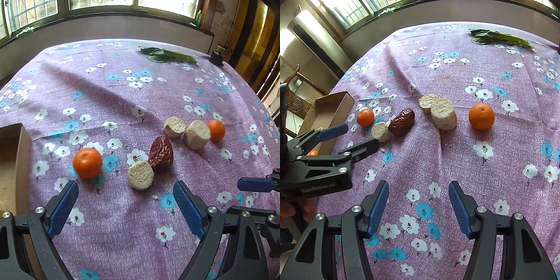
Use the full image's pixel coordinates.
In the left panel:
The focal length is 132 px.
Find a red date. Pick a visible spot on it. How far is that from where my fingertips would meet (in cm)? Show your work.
Where the fingertips would meet: at (125, 179), depth ≈ 13.1 cm
Red date: at (161, 154), depth ≈ 14.1 cm
Ahead = object depth - fingertip depth = 14.1 - 13.1 = 1.0 cm
Right of the fingertips ≈ 3.9 cm
Down from the fingertips ≈ -2.5 cm
Straight-line distance = sqrt(ahead^2 + right^2 + down^2) = sqrt(1.0^2 + 3.9^2 + (-2.5)^2) = 4.7 cm
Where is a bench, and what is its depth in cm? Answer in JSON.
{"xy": [88, 86], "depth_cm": 21.1}
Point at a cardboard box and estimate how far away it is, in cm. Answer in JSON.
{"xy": [25, 138], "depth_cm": 14.2}
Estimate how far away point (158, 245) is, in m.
0.110
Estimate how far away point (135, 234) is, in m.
0.116
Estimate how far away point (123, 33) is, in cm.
85.3
